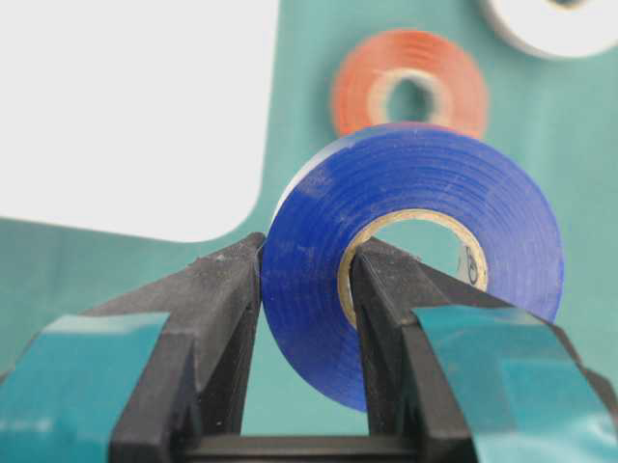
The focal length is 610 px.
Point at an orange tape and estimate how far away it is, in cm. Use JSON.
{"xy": [391, 57], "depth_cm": 31.0}
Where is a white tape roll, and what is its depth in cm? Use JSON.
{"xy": [554, 29], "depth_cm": 31.2}
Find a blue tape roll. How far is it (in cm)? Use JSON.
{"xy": [380, 171], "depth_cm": 11.9}
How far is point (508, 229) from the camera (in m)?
0.124
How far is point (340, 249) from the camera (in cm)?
12.3
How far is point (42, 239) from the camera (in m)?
0.330
